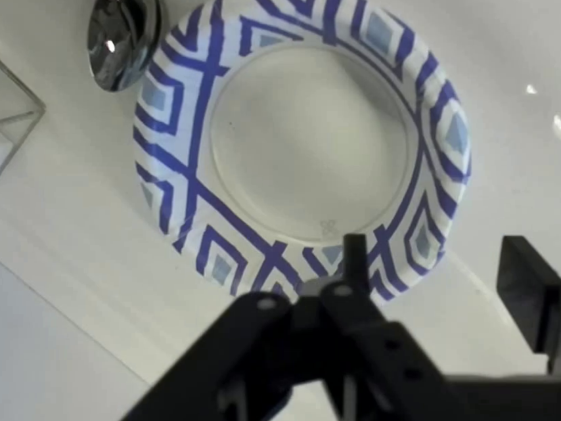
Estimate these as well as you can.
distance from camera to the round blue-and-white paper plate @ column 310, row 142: 24cm
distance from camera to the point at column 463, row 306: 25cm
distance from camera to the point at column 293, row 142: 24cm
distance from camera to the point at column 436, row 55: 21cm
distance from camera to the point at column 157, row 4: 23cm
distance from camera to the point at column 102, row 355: 35cm
